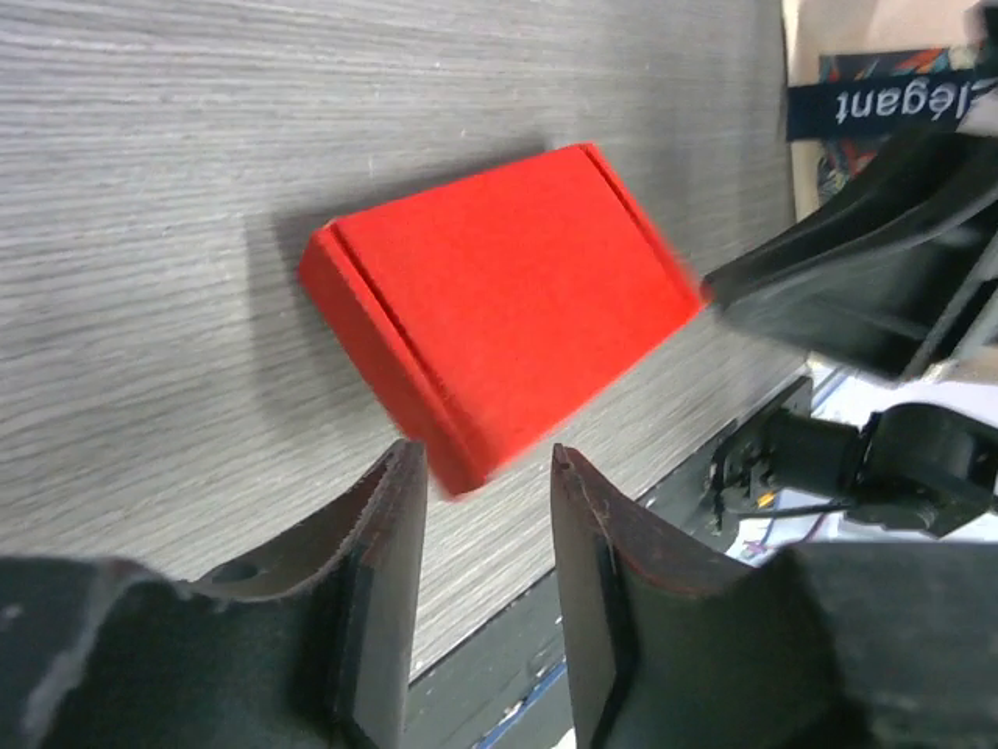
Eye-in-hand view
tool tip to the red paper box seen at column 490, row 297: 0.05m
